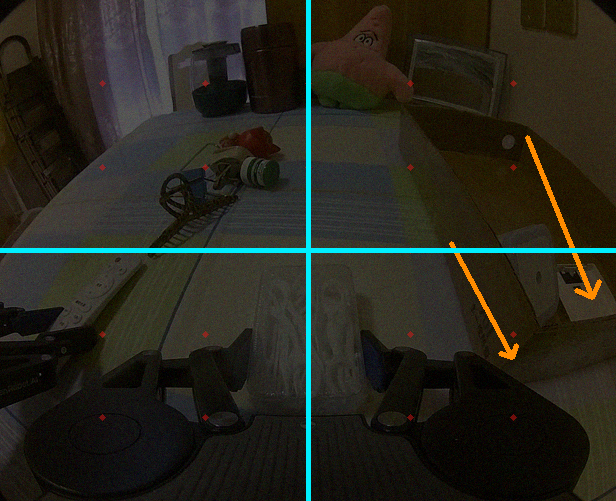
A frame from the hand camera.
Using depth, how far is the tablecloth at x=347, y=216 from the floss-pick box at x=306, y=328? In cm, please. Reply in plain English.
The vector from the tablecloth at x=347, y=216 to the floss-pick box at x=306, y=328 has a length of 15.3 cm.
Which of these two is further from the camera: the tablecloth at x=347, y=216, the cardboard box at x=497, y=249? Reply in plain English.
Of the tablecloth at x=347, y=216 and the cardboard box at x=497, y=249, the camera is farther from the tablecloth.
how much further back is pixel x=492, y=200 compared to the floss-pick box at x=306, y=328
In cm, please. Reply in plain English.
With the floss-pick box at x=306, y=328 set to zero depth, pixel x=492, y=200 sits at 13.5 cm.
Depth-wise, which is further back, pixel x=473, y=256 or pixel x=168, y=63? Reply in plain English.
Seen from the camera, of pixel x=473, y=256 and pixel x=168, y=63 the further one is pixel x=168, y=63.
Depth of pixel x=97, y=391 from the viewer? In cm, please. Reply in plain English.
From the lens, pixel x=97, y=391 is about 5.5 cm away.
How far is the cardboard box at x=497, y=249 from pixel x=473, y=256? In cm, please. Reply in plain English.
The estimated distance from pixel x=473, y=256 to the cardboard box at x=497, y=249 is 3.1 cm.
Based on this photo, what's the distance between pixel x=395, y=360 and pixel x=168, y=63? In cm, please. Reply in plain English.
In the real scene, pixel x=395, y=360 and pixel x=168, y=63 are separated by 157.0 cm, point to point.
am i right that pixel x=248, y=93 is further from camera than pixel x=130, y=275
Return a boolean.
true
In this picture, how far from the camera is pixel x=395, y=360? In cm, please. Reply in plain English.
The photo places pixel x=395, y=360 at a depth of 9.5 cm.
